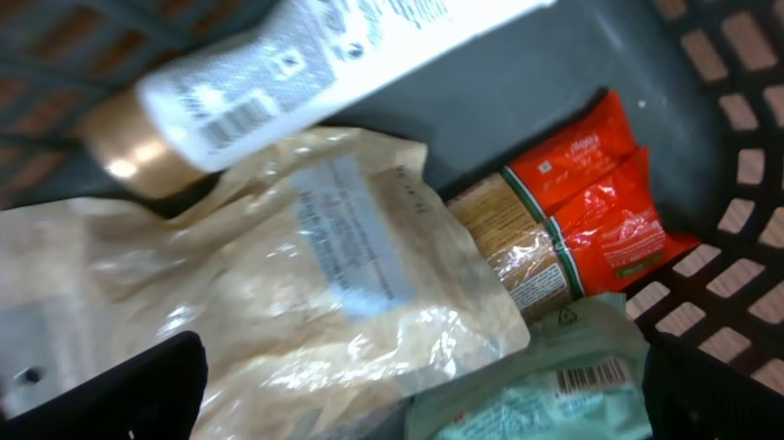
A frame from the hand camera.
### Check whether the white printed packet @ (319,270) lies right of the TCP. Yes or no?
no

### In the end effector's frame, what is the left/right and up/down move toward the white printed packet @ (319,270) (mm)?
left by 43mm, down by 34mm

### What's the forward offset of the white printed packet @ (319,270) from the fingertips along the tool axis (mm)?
approx. 83mm

